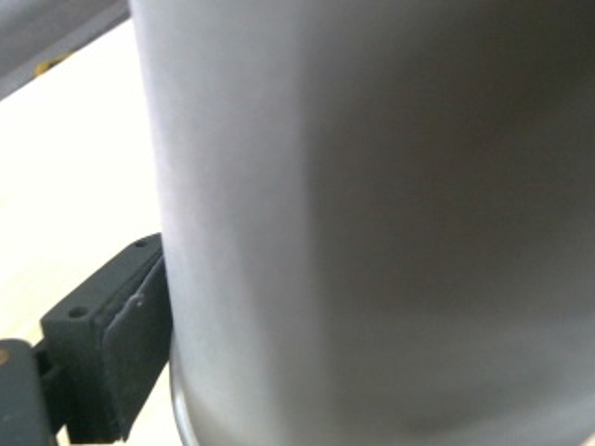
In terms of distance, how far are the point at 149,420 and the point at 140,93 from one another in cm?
32.2

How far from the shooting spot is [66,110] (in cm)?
42.4

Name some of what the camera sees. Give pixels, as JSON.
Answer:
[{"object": "cup wall", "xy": [426, 212]}]

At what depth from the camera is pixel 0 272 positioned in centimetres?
33.1

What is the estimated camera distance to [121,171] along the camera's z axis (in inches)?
14.93

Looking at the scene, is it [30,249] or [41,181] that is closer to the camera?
[30,249]

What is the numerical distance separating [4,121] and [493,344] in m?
0.502

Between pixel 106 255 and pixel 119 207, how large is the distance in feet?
0.153

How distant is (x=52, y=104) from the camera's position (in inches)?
16.91

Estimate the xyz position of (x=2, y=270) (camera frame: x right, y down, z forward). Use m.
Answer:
(-0.234, 0.038, 0.332)

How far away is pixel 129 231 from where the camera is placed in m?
0.346

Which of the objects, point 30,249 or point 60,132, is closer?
point 30,249

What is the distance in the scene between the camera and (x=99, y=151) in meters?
0.394

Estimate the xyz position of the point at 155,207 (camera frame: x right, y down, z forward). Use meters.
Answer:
(-0.123, -0.014, 0.358)

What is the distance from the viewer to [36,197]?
0.368 meters

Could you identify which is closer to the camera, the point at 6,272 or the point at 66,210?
the point at 6,272

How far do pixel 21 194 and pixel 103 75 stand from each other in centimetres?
16.2

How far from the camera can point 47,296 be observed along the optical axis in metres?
0.318
